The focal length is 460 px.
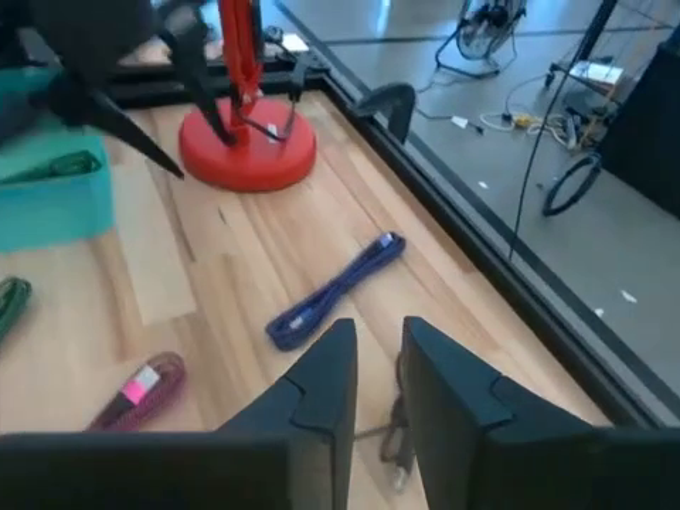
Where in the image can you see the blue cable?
(332, 296)

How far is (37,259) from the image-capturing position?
0.37 m

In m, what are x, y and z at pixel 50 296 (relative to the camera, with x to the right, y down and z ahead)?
(-0.221, 0.032, 0.349)

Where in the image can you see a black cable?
[393,438]

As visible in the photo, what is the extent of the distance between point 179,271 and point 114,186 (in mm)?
132

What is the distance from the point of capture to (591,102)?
2.64 meters

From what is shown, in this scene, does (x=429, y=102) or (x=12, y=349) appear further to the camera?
(x=429, y=102)

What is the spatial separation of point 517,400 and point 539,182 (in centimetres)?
230.7

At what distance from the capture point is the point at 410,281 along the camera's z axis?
1.370 ft

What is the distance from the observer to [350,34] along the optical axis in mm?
3111

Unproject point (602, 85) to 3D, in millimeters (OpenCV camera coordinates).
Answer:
(1487, -957, 2595)

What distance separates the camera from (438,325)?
388mm

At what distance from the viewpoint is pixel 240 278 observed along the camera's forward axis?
0.39m

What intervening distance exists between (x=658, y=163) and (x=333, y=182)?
2.19 meters

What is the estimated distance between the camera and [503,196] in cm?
204.8

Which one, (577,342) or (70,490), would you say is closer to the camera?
(70,490)

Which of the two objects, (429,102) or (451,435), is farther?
(429,102)

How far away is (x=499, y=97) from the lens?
8.982 feet

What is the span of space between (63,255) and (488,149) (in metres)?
2.22
